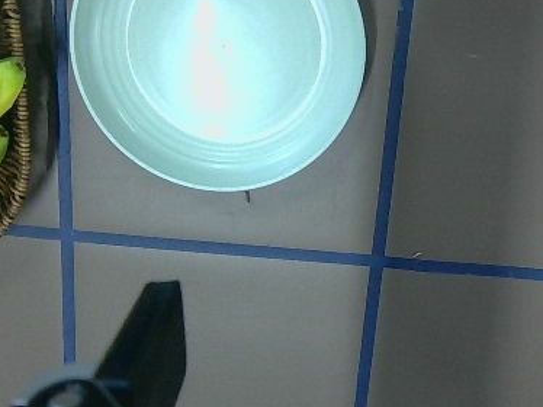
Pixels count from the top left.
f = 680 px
Operator: Along the gripper's pointing direction, how far is the fingertip plane from the pale mint plate at (217,28) in cm? A rough figure will do.
Robot: 32
Operator: Where is the pale mint plate at (217,28) left-right relative to the gripper fingers, and how far in cm? A rough figure will do.
Robot: left 10
